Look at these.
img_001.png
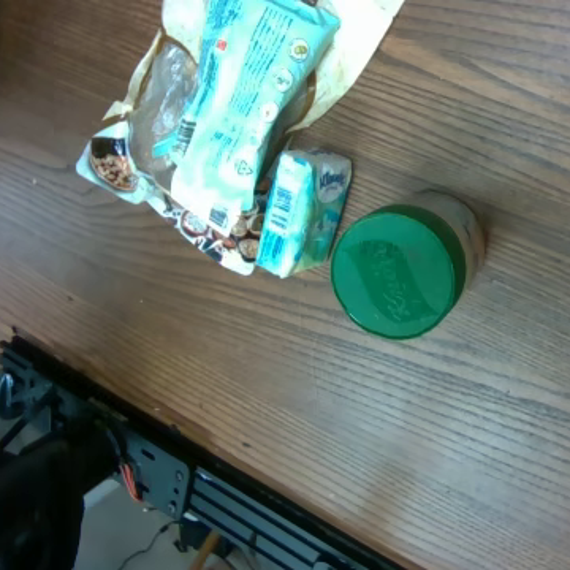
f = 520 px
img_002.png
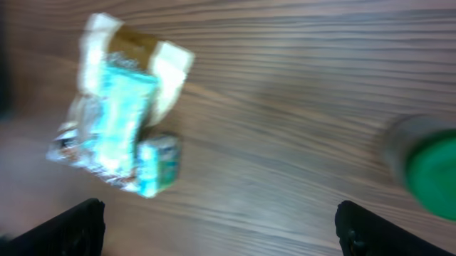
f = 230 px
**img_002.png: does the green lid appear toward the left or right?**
right

